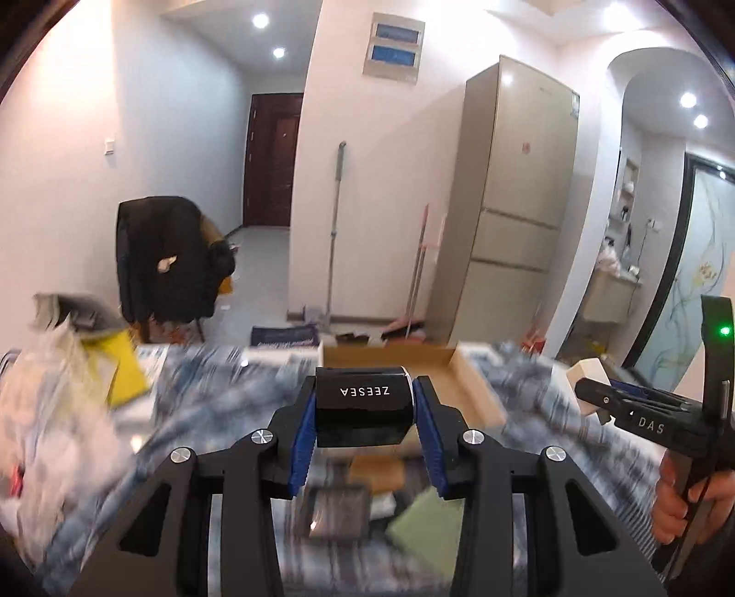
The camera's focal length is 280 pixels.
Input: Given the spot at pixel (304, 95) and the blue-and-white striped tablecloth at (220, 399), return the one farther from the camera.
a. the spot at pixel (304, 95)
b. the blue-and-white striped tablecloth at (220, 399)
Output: a.
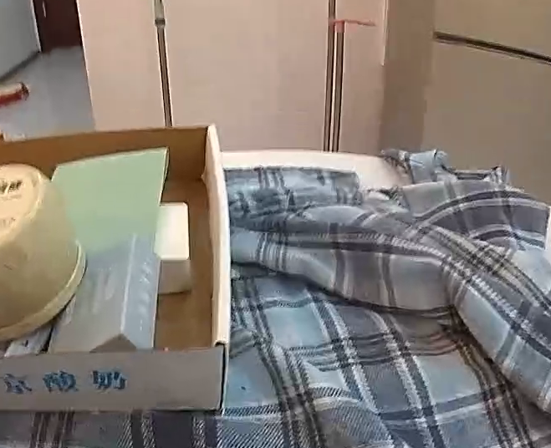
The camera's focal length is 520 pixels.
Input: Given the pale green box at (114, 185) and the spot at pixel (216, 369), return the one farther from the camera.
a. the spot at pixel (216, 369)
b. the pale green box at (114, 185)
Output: b.
